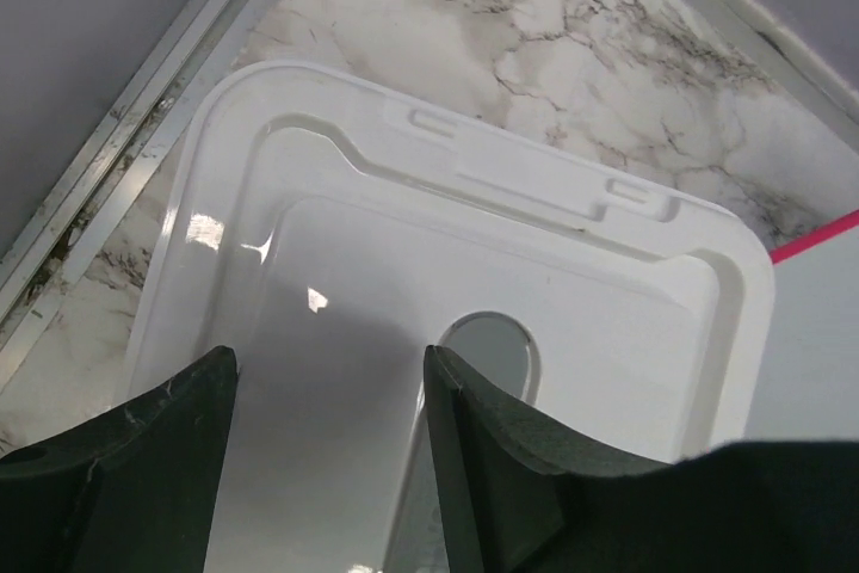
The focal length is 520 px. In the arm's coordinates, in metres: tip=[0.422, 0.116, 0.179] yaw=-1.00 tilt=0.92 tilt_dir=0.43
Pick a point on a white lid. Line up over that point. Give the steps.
White lid: at (376, 220)
Going straight down, the gripper lands at: (328, 355)
Error right in the picture ≈ 0.015 m
Error up in the picture ≈ 0.042 m
Picture right, in the arm's axes = (cos(yaw), sin(yaw)) = (cos(-1.00), sin(-1.00)) = (0.540, -0.841)
Picture up, in the arm's axes = (-sin(yaw), cos(yaw)) = (0.841, 0.540)
Move = error right × picture right + error up × picture up = 0.015 × (0.540, -0.841) + 0.042 × (0.841, 0.540) = (0.043, 0.010) m
Goal = tip + move = (0.422, 0.116) + (0.043, 0.010) = (0.465, 0.126) m
Length of the move = √(0.043² + 0.010²) = 0.044 m
Lined up before the move (within 0.02 m)? 0.044 ≥ 0.02, so no
